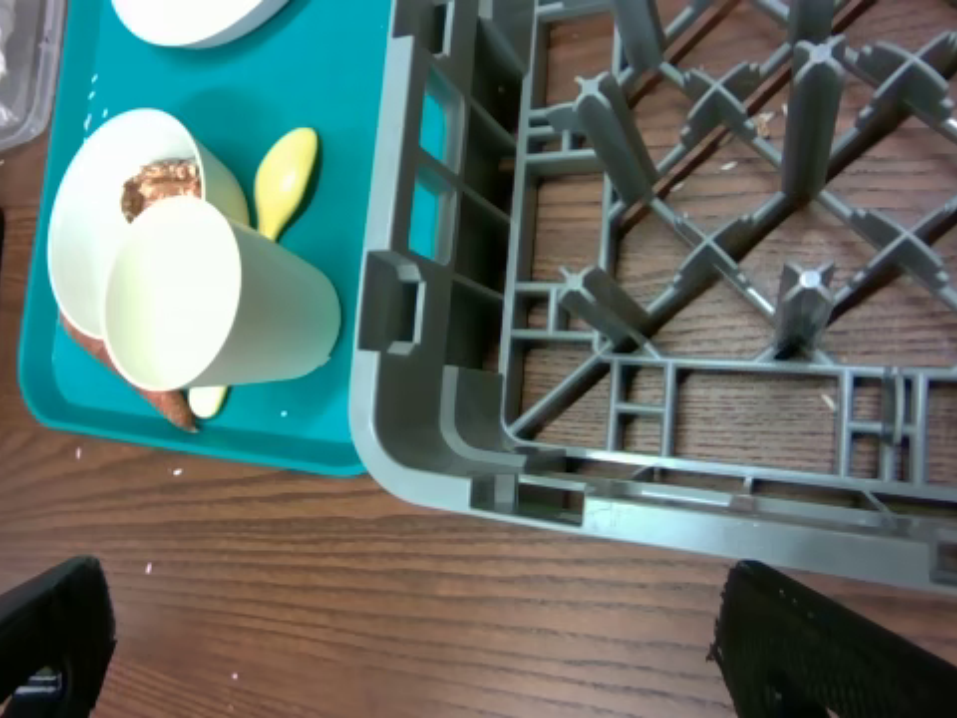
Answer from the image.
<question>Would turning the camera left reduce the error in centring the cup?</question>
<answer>yes</answer>
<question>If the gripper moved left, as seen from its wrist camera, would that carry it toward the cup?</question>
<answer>yes</answer>
